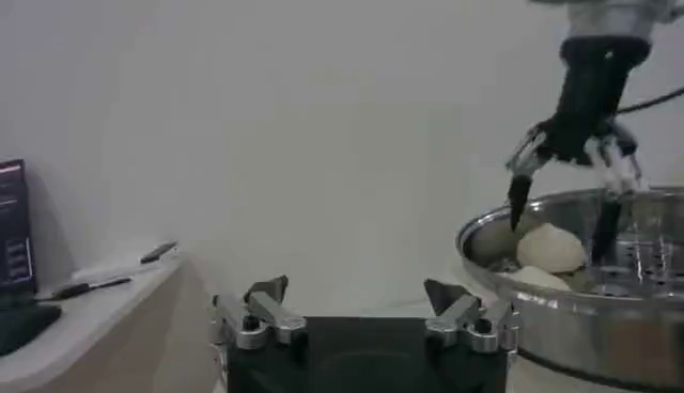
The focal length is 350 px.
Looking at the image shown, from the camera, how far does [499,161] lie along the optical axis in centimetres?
66.3

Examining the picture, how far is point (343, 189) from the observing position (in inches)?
26.91

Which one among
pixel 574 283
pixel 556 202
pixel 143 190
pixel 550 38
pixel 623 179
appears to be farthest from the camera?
pixel 143 190

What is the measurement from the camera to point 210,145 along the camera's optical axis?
0.670m

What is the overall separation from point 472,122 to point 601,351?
0.467 meters

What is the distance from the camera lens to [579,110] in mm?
326

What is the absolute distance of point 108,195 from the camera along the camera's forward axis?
687 millimetres

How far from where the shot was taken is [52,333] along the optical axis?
45.4 cm

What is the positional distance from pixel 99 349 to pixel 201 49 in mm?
659

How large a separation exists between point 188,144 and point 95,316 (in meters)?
0.328

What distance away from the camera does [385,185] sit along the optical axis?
68.0 cm

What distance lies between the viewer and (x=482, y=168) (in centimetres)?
66.5

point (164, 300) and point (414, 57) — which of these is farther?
point (164, 300)

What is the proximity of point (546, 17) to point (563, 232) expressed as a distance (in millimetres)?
395

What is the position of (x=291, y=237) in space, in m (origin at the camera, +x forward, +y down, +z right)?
(0.705, 0.081, -0.096)

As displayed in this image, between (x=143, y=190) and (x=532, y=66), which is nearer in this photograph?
(x=532, y=66)

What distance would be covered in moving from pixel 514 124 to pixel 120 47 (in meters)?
0.734

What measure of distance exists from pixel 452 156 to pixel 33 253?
2.631 ft

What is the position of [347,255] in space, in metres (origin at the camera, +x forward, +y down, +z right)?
(0.711, 0.118, 0.017)

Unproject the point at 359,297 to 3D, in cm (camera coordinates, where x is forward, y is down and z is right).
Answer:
(72.7, 20.7, 4.2)

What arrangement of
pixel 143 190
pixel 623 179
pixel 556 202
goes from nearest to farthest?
pixel 623 179 → pixel 556 202 → pixel 143 190

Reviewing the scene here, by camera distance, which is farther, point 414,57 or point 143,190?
point 143,190

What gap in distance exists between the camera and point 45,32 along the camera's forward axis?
63.0 cm
